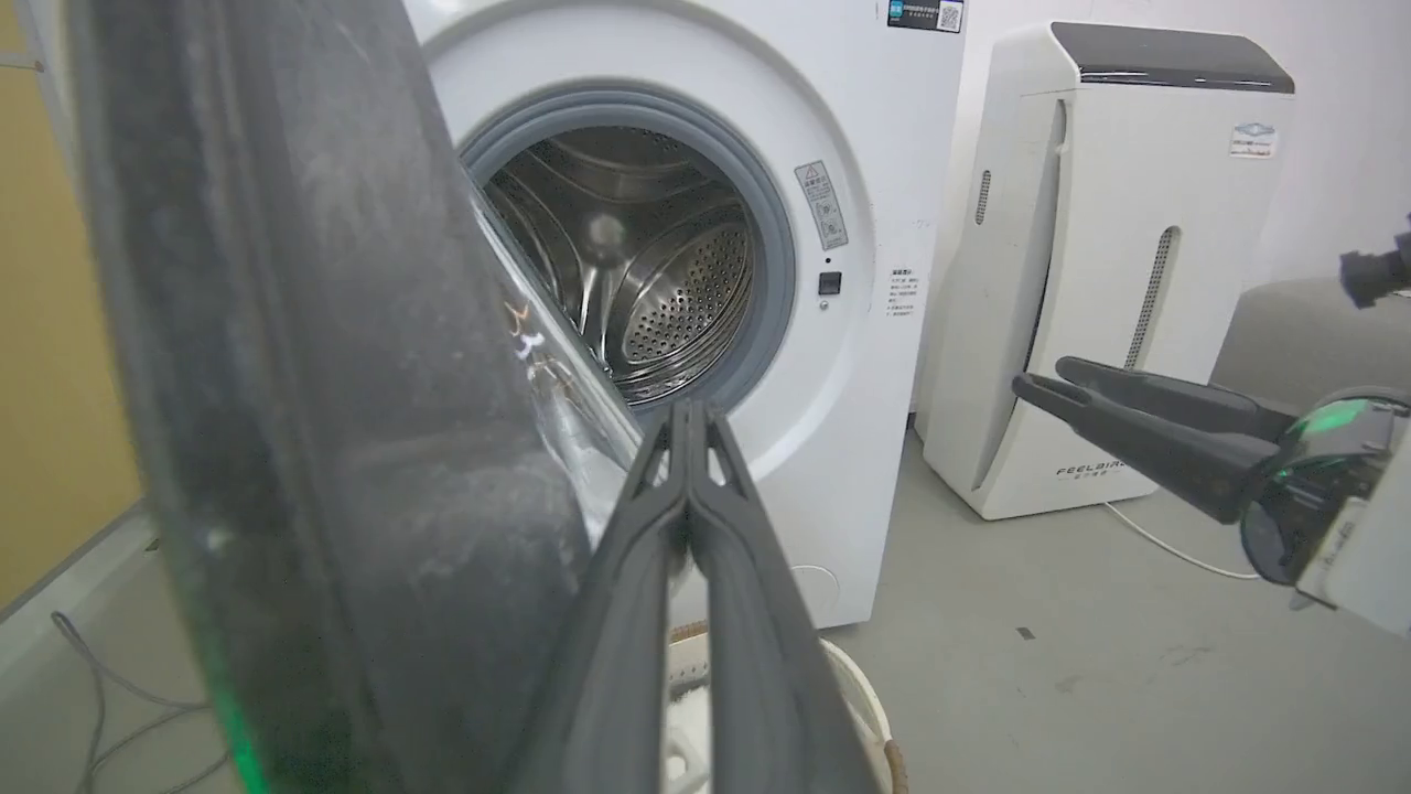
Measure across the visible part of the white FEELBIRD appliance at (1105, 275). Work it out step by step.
True size ≈ 40.9 cm
Endpoints: (958, 241), (1235, 306)
Apparent size = sqrt((1235 - 958)^2 + (306 - 241)^2) = 285 px
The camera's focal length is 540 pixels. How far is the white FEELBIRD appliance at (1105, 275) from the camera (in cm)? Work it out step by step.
Depth = focal length * true size / apparent size = 540 * 40.9 / 285 = 77.5 cm
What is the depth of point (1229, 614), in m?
0.706
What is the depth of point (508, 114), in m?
0.420
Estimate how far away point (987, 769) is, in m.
0.551
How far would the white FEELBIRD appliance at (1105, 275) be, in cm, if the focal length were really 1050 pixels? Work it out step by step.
Depth = focal length * true size / apparent size = 1050 * 40.9 / 285 = 150.7 cm
